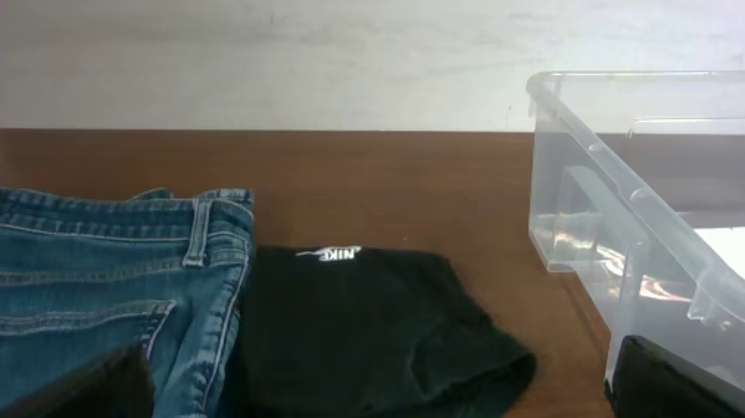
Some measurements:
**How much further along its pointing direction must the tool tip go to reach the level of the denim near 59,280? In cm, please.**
Approx. 18.5 cm

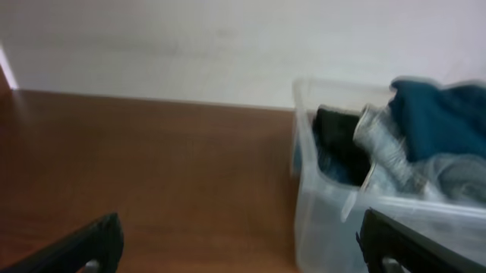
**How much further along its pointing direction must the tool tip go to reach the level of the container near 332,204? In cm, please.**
Approx. 8.5 cm

